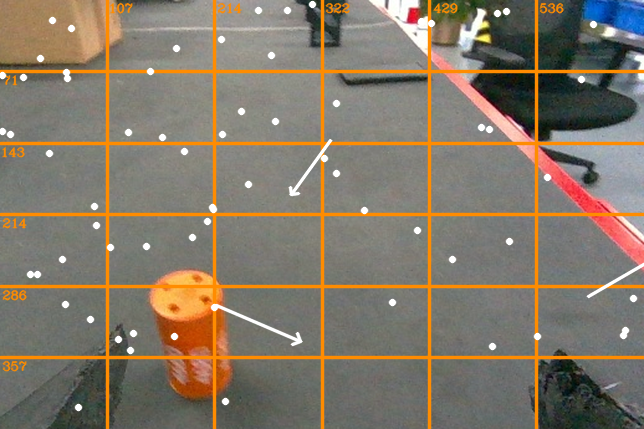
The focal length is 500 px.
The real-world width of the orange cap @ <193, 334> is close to 4.2 cm.
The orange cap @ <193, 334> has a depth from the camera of 31.0 cm.
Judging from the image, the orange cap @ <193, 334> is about 9.0 cm long.
